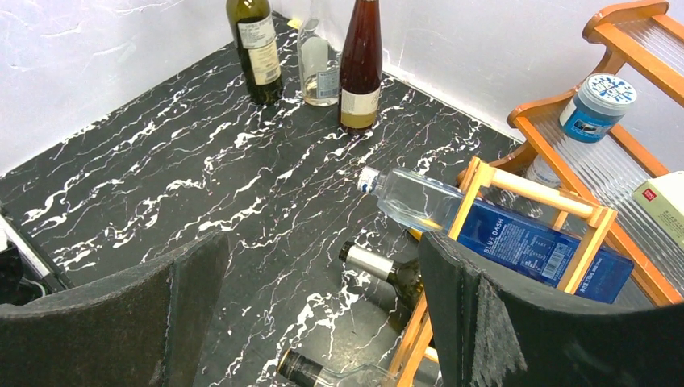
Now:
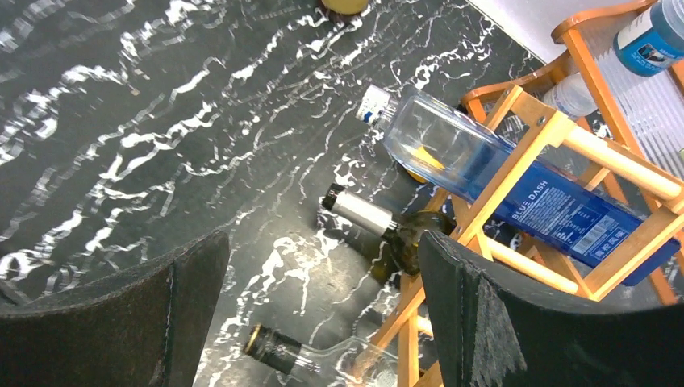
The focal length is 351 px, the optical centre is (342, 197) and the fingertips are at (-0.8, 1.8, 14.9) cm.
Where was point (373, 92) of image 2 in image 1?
[367, 170]
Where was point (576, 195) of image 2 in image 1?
[528, 228]
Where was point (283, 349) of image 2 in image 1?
[307, 369]
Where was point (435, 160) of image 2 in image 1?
[416, 212]
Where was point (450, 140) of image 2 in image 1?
[424, 197]
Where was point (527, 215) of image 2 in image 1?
[495, 249]
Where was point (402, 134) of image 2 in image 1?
[391, 198]
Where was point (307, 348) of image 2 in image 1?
[328, 370]
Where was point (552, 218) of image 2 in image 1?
[516, 249]
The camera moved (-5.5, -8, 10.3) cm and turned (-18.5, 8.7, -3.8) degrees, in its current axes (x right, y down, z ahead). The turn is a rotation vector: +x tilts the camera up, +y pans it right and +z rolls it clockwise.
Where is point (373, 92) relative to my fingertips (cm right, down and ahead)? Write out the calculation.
In image 1: (367, 170)
Lens distortion: small
With the camera's turn undone = (367, 170) rotated by (18.5, -8.7, 3.8) degrees = (319, 49)
Shift in x = 319 − 373 = -54 px
Pixels from centre = 319 − 342 = -23 px
Depth = (focal length × move right − pixels from centre × move ahead) ÷ shift = (351 × (-5.5) − (-23) × 10.3) ÷ (-54) = (-1930.5 − (-236.9)) ÷ (-54) = -1693.6 ÷ (-54) = 31.4 cm
Right of the camera = (x − centre x) × depth ÷ focal length = (373 − 342) × 31.4 ÷ 351 = 2.8 cm
Down from the camera = (y − centre y) × depth ÷ focal length = (92 − 197) × 31.4 ÷ 351 = -9.4 cm
Offset = (right, down, depth) − fingertips = (2.8, -9.4, 31.4) − (-0.8, 1.8, 14.9) = (3.6, -11.2, 16.5) cm
Is that point where the fingertips would close? no
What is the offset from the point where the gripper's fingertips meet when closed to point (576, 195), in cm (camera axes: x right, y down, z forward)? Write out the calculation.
In image 1: (528, 228)
Lens distortion: small
With the camera's turn undone = (528, 228) rotated by (18.5, -8.7, 3.8) degrees = (468, 125)
Shift in x = 468 − 576 = -108 px
Pixels from centre = 468 − 342 = 126 px
Depth = (focal length × move right − pixels from centre × move ahead) ÷ shift = (351 × (-5.5) − 126 × 10.3) ÷ (-108) = (-1930.5 − 1297.8) ÷ (-108) = -3228.3 ÷ (-108) = 29.9 cm
Right of the camera ≈ 20.2 cm
Down from the camera ≈ -0.1 cm
Offset = (right, down, depth) − fingertips = (20.2, -0.1, 29.9) − (-0.8, 1.8, 14.9) = (21.0, -1.9, 15.0) cm
Is that point where the fingertips would close? no
